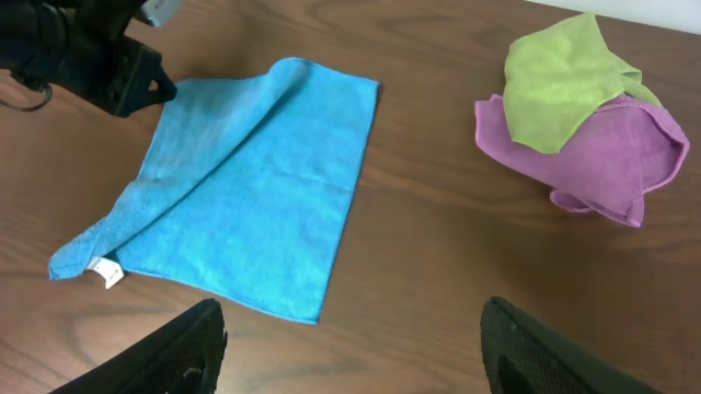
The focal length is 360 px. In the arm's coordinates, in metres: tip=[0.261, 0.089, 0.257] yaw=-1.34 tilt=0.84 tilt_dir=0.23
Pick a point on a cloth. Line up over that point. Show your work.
Cloth: at (274, 174)
Going straight down, the gripper lands at: (345, 344)
Gap right in the image ≈ -0.083 m
Gap up in the image ≈ 0.179 m
Image right, in the arm's axes = (cos(yaw), sin(yaw)) = (cos(-1.34), sin(-1.34)) = (0.229, -0.973)
Image up, in the arm's axes = (-sin(yaw), cos(yaw)) = (0.973, 0.229)
Move = gap right × image right + gap up × image up = -0.083 × (0.229, -0.973) + 0.179 × (0.973, 0.229) = (0.155, 0.122) m
Goal = tip + move = (0.261, 0.089) + (0.155, 0.122) = (0.416, 0.211) m
Distance to move = √(0.155² + 0.122²) = 0.197 m
Lined up before moving (within 0.02 m)? 0.197 ≥ 0.02, so no
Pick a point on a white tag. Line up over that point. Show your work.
White tag: at (106, 271)
Going straight down, the gripper lands at: (345, 344)
Gap right in the image ≈ -0.245 m
Gap up in the image ≈ 0.065 m
Image right, in the arm's axes = (cos(yaw), sin(yaw)) = (cos(-1.34), sin(-1.34)) = (0.229, -0.973)
Image up, in the arm's axes = (-sin(yaw), cos(yaw)) = (0.973, 0.229)
Move = gap right × image right + gap up × image up = -0.245 × (0.229, -0.973) + 0.065 × (0.973, 0.229) = (0.007, 0.253) m
Goal = tip + move = (0.261, 0.089) + (0.007, 0.253) = (0.268, 0.342) m
Distance to move = √(0.007² + 0.253²) = 0.253 m
Lined up before moving (within 0.02 m)? 0.253 ≥ 0.02, so no
